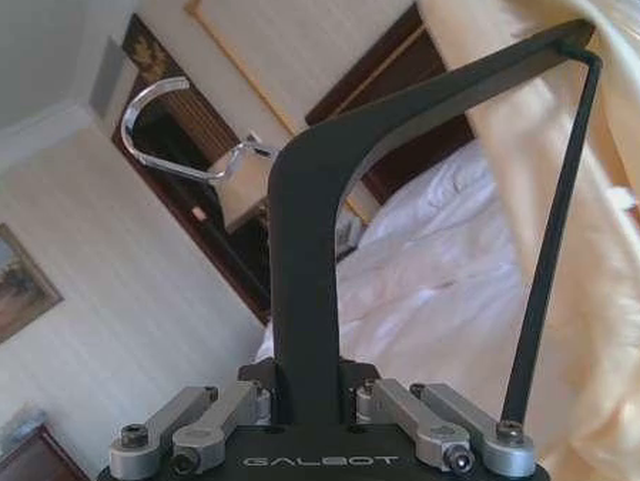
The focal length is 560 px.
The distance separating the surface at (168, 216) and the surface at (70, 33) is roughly 54.4 inches.
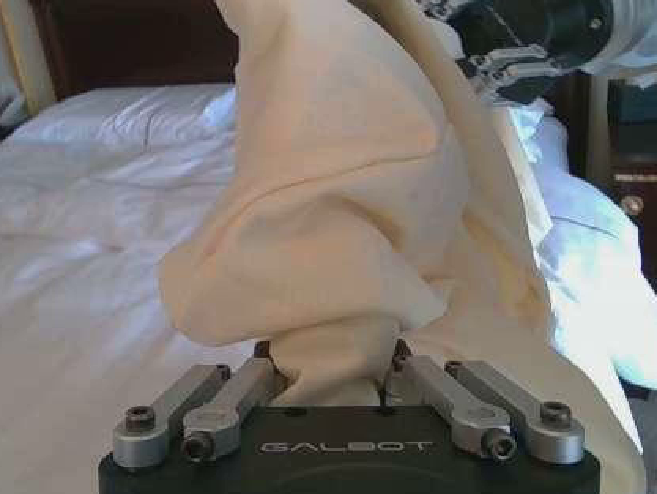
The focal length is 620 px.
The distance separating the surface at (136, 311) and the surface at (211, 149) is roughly 22.4 inches.
